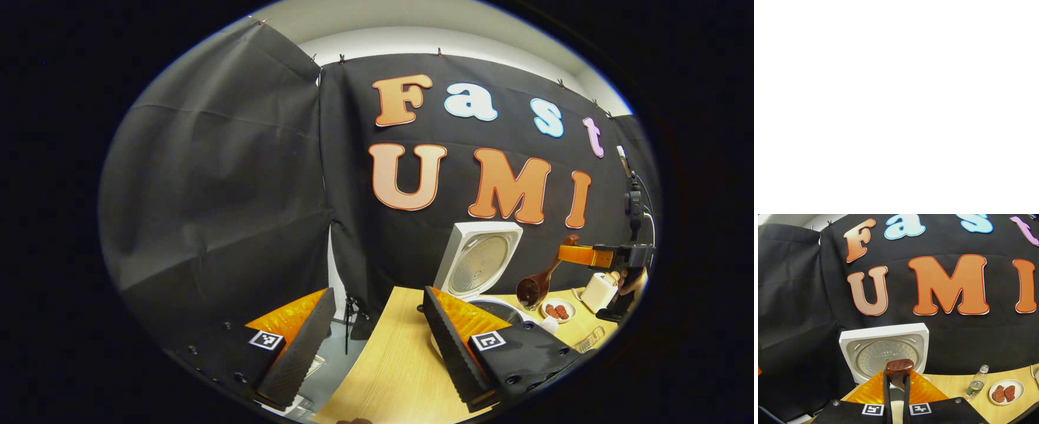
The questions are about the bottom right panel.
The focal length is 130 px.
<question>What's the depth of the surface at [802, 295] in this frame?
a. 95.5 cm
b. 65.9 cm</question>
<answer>b.</answer>
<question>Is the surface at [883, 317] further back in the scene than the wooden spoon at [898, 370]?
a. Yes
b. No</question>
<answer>a.</answer>
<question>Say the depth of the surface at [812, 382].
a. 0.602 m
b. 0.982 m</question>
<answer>a.</answer>
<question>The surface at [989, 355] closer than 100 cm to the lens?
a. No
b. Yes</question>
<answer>b.</answer>
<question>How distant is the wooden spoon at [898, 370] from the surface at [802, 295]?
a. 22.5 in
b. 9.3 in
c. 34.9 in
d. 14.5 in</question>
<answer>c.</answer>
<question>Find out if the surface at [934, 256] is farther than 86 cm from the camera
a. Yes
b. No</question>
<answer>b.</answer>
